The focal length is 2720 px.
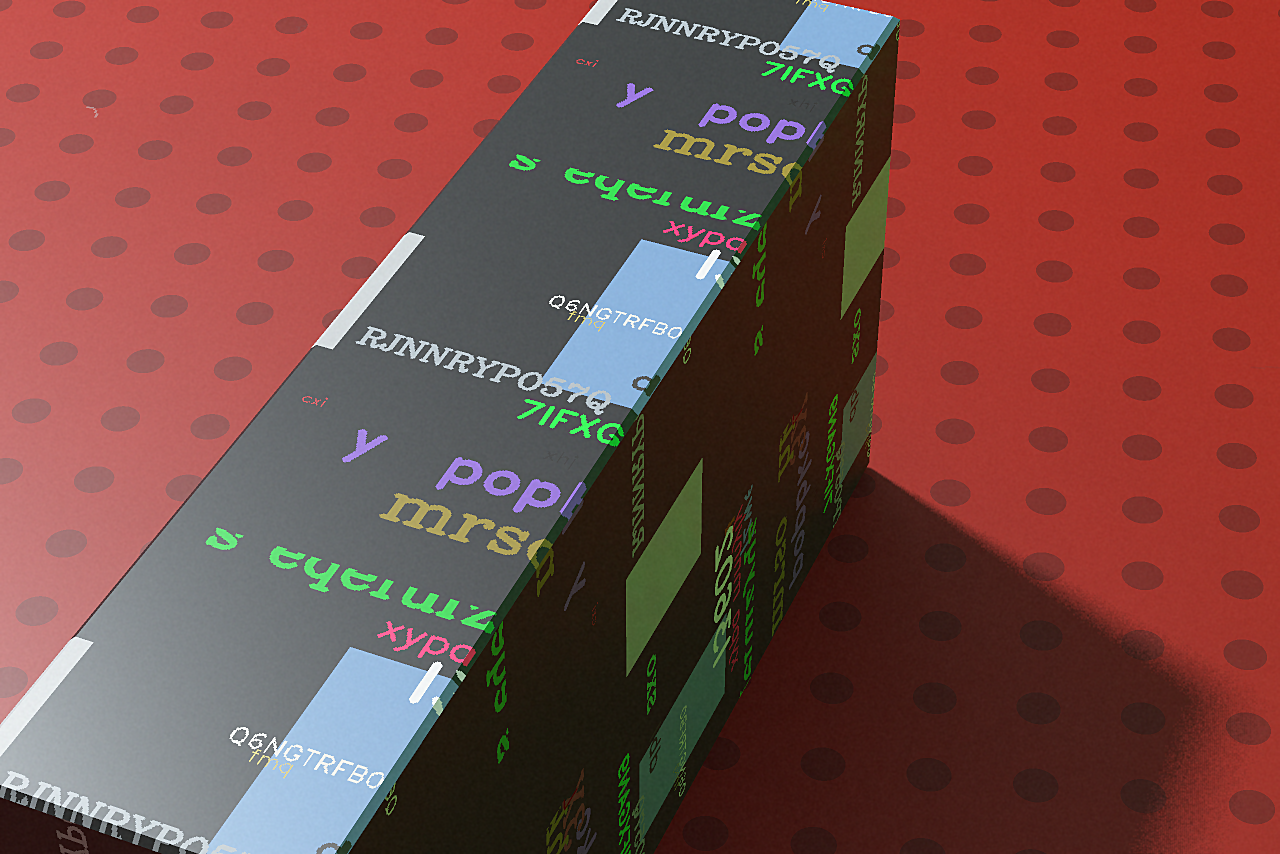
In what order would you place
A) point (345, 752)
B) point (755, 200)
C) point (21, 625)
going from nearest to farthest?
point (345, 752) → point (755, 200) → point (21, 625)

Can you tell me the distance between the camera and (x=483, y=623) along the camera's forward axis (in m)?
0.28

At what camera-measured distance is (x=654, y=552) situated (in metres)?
0.33

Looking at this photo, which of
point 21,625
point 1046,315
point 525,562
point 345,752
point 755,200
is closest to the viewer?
point 345,752

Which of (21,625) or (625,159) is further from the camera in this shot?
(21,625)

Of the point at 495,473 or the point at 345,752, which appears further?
the point at 495,473

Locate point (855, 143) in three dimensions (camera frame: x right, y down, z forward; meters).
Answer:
(0.029, -0.038, 0.369)

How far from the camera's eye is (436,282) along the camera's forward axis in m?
0.33

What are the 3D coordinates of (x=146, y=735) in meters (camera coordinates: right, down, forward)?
(-0.049, 0.031, 0.272)

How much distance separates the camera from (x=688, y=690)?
36.2cm

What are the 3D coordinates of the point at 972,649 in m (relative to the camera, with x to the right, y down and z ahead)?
(0.049, 0.032, 0.397)

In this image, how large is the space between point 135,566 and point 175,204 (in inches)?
7.88

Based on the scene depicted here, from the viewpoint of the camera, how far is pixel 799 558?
1.315 ft

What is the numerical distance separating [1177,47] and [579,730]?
9.88 inches

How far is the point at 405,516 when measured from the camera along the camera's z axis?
0.30m

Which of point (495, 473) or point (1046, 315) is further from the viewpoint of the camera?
point (1046, 315)

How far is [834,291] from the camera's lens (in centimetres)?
38.0

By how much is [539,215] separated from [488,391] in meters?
0.03

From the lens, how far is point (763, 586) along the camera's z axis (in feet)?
1.26

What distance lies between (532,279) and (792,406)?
59 mm

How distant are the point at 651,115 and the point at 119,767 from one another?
0.13m

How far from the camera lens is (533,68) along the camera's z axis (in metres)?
0.51

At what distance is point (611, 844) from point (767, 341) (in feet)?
0.22
